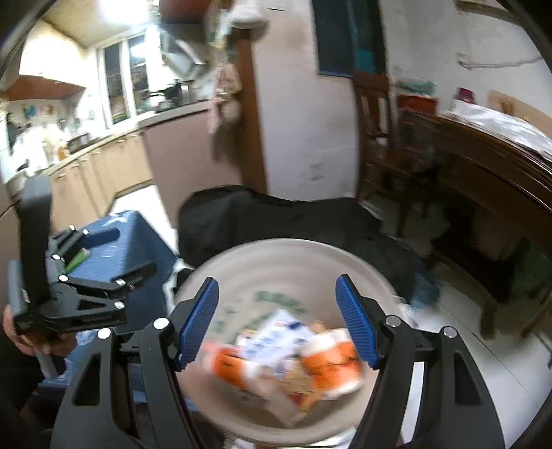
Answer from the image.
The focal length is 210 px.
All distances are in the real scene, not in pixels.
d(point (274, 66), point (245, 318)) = 997 mm
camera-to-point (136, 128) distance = 1857 mm
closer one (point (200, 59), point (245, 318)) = point (245, 318)
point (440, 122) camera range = 331 mm
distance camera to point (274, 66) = 763 mm
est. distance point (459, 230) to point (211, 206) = 1236 mm
